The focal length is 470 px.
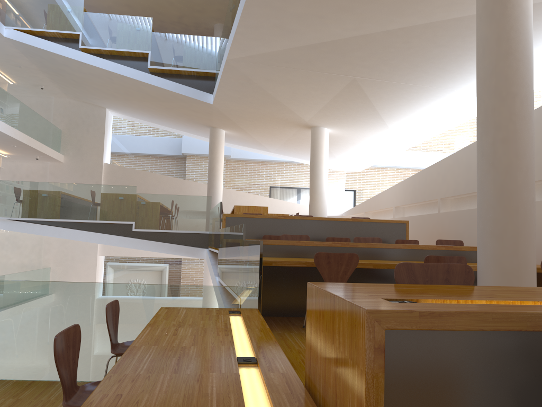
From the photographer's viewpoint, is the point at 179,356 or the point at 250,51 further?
the point at 250,51

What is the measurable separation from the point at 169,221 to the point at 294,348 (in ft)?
23.4

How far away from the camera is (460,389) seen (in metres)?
1.18

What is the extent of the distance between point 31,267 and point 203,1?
9.07 m

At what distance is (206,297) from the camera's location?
148 inches

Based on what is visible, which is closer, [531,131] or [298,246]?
[531,131]

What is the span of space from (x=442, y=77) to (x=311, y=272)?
399 cm

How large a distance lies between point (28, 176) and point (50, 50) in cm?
535

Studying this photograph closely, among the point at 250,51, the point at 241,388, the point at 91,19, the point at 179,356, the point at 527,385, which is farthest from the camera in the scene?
the point at 91,19

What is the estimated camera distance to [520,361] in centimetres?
121

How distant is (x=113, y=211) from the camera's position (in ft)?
32.7

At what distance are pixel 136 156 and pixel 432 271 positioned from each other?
536 inches

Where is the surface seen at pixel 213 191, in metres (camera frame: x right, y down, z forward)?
(-1.59, -0.33, 12.84)

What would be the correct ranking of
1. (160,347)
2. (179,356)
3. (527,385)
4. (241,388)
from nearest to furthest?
(527,385)
(241,388)
(179,356)
(160,347)

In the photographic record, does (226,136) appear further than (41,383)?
Yes

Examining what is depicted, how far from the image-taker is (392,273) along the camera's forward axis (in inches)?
197

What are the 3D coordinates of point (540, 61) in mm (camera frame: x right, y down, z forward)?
(3539, -1868, 6171)

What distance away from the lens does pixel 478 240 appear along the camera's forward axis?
3.84 meters

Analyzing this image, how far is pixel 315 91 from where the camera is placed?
8.33 metres

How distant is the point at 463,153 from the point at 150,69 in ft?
22.2

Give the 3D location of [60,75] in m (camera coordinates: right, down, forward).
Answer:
(-5.33, -3.24, 11.89)

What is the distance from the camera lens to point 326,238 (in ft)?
23.5

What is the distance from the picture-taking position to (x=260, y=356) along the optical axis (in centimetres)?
220
